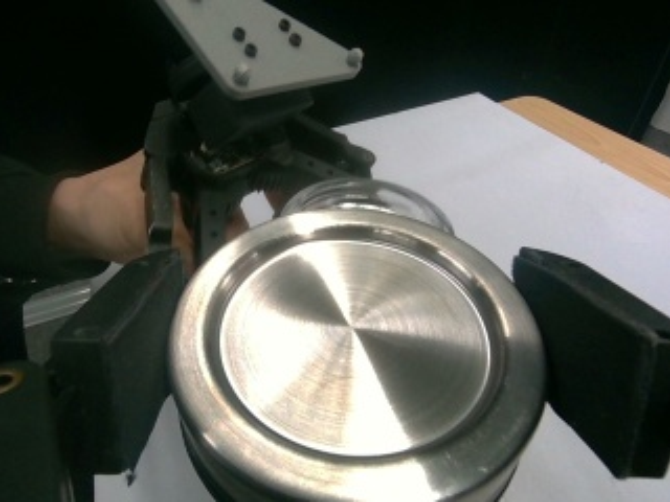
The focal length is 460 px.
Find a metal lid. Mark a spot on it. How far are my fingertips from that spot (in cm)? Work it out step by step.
Where the fingertips would meet: at (343, 277), depth ≈ 11.2 cm
Metal lid: at (354, 354), depth ≈ 7.8 cm
Forward = object depth - fingertip depth = 7.8 - 11.2 = -3.4 cm
Right of the fingertips ≈ -0.1 cm
Down from the fingertips ≈ 1.1 cm
Straight-line distance = sqrt(forward^2 + right^2 + down^2) = sqrt((-3.4)^2 + (-0.1)^2 + 1.1^2) = 3.6 cm
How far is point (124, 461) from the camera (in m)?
0.07
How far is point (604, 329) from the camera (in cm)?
7.0
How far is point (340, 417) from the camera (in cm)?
7.1
